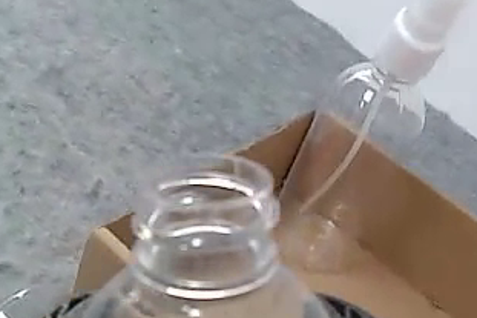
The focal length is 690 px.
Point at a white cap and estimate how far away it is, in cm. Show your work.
Location: (413, 46)
Edge pixels: (401, 9), (445, 34)
Size in the image = √((445 - 401)² + (34 - 9)²) = 51 px
Physical size ≈ 1.9 cm
Distance = focal length × physical size / size in the image = 690 × 1.9 / 51 = 25.7 cm
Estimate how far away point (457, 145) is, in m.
0.47
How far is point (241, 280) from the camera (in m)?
0.10
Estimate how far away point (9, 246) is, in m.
0.29
